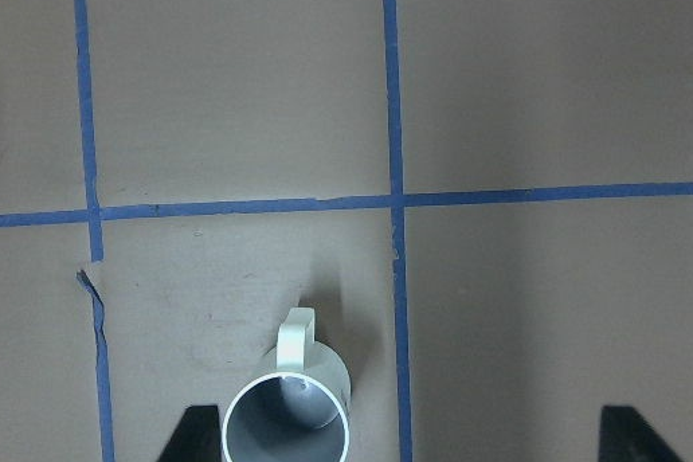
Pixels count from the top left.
how far left or right do the fingers have to go to be in line with the cup near (286, 429)
[cm] Count left as positive.
Answer:
6.9
Need depth of the cup near (286, 429) from the camera. [cm]
Answer:
48.3
